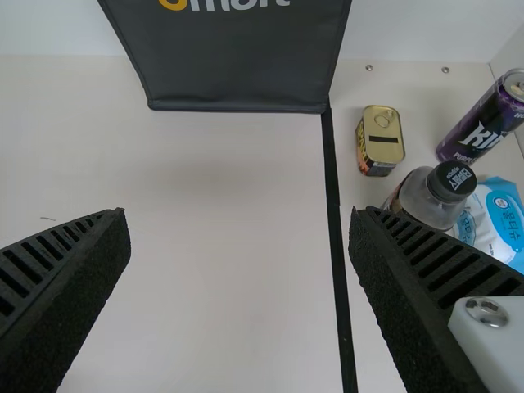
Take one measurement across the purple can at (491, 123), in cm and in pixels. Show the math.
Actual span ≈ 5.6 cm
Opposite edges: (473, 106), (505, 136)
Span in pixels = √((505 - 473)² + (136 - 106)²) = 44 px
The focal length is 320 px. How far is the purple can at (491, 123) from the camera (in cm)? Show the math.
Depth = focal length × actual span / span in pixels = 320 × 5.6 / 44 = 40.7 cm
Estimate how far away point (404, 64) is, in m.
0.597
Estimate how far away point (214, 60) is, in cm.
45.6
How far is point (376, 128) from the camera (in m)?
0.479
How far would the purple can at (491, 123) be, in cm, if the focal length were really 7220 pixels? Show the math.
Depth = focal length × actual span / span in pixels = 7220 × 5.6 / 44 = 918.9 cm
